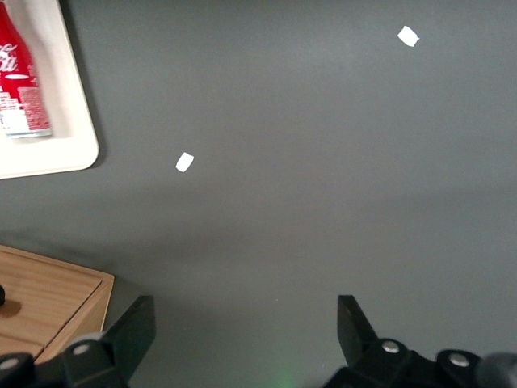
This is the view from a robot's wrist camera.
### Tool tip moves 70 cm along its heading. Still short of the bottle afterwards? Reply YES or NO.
NO

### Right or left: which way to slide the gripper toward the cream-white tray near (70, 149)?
left

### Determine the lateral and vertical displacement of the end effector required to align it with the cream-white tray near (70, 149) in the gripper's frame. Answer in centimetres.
left 28.1 cm, up 8.0 cm

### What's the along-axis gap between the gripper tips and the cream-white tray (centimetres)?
32.2 cm

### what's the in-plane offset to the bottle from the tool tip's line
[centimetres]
left 31.7 cm, up 12.3 cm

